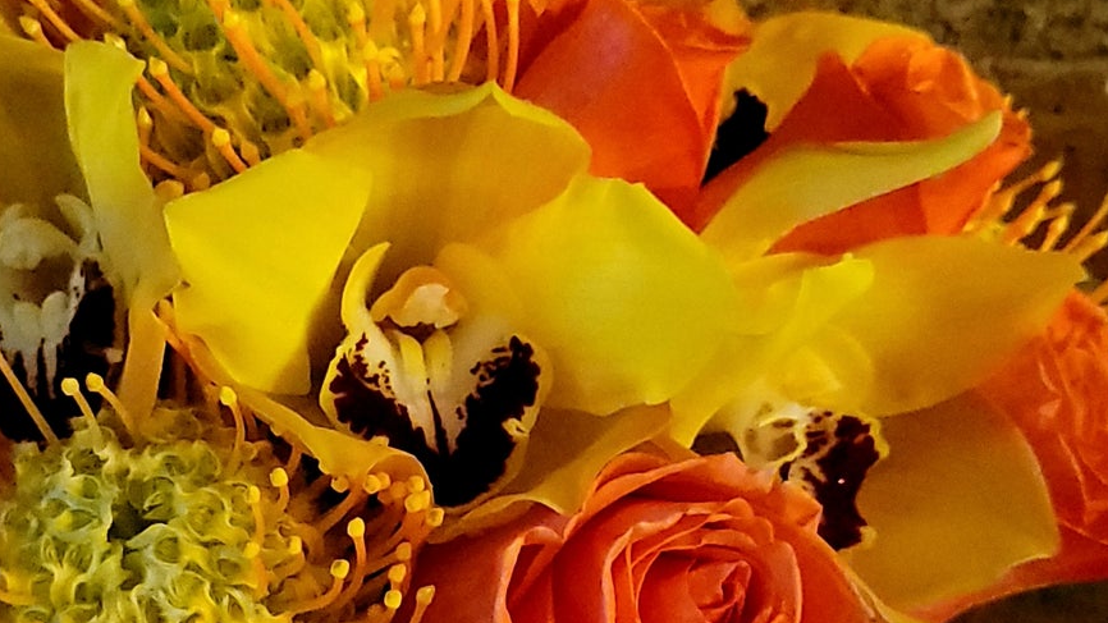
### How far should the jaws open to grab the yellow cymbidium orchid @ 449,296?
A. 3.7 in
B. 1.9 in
A

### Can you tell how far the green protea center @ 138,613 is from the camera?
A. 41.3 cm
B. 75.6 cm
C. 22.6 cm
A

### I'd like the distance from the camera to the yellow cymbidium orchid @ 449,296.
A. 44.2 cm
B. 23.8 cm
A

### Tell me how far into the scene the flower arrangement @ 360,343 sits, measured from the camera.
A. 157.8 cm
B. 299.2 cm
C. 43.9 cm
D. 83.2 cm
C

